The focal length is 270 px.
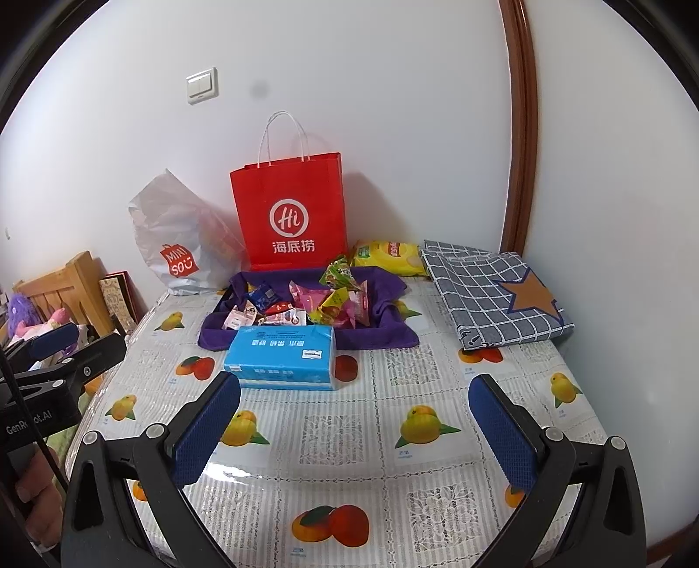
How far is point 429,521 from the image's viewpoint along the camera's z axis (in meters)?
0.206

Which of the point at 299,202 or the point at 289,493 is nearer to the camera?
the point at 289,493

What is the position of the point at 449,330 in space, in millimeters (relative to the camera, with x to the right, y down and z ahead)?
(169, 58, 461)

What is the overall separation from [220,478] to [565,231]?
755mm

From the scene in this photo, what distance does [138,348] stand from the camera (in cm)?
43.3

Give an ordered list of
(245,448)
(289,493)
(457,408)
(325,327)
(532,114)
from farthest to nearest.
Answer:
(532,114) → (325,327) → (457,408) → (245,448) → (289,493)

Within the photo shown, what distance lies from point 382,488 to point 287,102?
73.6 cm

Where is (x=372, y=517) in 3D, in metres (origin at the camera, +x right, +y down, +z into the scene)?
(0.019, 0.236, 0.218)

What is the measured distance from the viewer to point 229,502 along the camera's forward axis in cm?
22.3

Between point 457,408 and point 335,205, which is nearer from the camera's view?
point 457,408

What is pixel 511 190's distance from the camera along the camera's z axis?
0.593 metres

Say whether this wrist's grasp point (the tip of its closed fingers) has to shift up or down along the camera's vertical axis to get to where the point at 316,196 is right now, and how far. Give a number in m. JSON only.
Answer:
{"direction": "up", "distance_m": 0.235}

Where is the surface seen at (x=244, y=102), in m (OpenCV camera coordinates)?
(-0.264, -0.466, 0.478)

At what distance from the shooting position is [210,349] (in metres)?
0.432

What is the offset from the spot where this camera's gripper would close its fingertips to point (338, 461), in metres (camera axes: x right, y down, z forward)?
(-0.021, 0.157, 0.148)

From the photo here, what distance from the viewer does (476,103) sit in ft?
1.592

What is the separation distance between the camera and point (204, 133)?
0.510 m

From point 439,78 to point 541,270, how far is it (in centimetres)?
53.3

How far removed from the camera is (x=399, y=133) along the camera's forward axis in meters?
0.544

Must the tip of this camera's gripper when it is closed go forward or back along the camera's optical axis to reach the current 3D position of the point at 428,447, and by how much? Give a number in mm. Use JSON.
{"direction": "forward", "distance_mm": 156}

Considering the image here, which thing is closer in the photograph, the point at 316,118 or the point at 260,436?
the point at 260,436

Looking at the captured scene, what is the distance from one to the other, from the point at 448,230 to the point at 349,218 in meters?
0.268

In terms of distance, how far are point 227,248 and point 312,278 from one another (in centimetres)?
21.6

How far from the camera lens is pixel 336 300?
0.403 metres

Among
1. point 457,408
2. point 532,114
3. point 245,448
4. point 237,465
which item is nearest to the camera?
point 237,465

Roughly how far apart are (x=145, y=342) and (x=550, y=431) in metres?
0.652

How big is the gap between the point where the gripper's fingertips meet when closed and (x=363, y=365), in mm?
286
